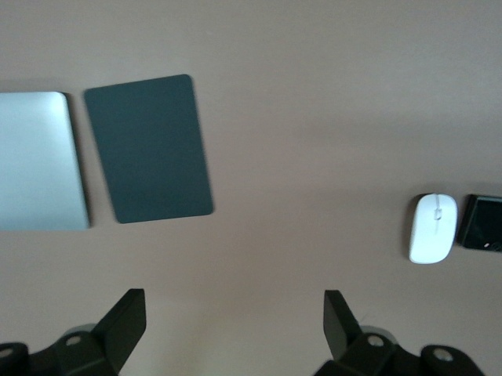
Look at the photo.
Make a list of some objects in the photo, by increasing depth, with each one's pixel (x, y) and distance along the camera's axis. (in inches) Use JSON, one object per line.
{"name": "dark green mouse pad", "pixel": [147, 133], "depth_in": 17.5}
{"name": "white computer mouse", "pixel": [432, 237], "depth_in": 17.7}
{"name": "silver laptop", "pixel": [41, 188], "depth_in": 18.4}

